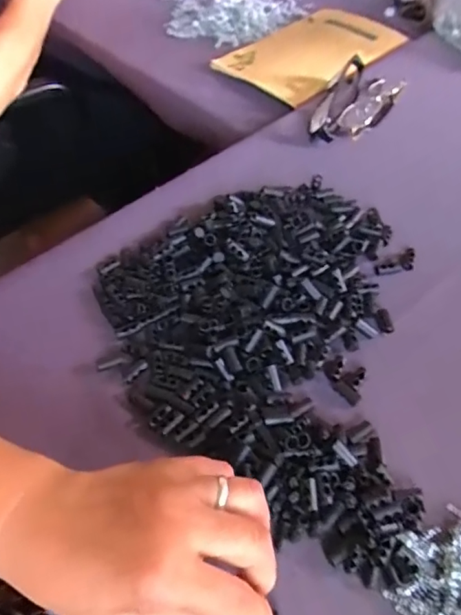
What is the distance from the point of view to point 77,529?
9.14 inches

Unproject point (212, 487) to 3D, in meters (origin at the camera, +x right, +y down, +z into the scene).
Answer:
(-0.009, 0.090, 0.253)

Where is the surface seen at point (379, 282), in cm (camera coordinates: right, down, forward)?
(11.8, -2.0, 40.6)

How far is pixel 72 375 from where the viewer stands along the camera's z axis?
35.6 centimetres

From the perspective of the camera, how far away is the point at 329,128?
51.5cm

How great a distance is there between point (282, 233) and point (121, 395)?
0.182 m

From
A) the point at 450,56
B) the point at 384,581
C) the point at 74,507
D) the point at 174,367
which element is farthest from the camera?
the point at 450,56

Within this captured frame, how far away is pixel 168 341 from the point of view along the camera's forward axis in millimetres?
365

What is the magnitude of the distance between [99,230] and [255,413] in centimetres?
21.2

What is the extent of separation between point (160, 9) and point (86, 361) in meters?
0.642

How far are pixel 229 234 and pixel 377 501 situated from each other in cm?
22.1

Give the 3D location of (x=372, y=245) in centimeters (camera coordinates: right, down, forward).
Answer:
(11.7, -5.1, 42.3)

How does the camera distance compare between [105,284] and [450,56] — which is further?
[450,56]

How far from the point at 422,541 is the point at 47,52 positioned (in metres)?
0.765

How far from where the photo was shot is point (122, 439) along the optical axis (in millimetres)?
328

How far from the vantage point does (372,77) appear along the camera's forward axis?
57.9 cm

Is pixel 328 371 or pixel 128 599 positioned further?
pixel 328 371

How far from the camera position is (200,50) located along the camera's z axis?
0.674 m

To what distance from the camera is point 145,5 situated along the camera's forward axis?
0.813m

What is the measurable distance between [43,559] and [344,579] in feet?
0.531

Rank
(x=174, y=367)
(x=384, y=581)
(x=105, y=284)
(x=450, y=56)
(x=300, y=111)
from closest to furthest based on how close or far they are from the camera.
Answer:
(x=384, y=581), (x=174, y=367), (x=105, y=284), (x=300, y=111), (x=450, y=56)

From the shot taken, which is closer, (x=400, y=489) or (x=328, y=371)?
(x=400, y=489)

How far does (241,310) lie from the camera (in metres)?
0.366
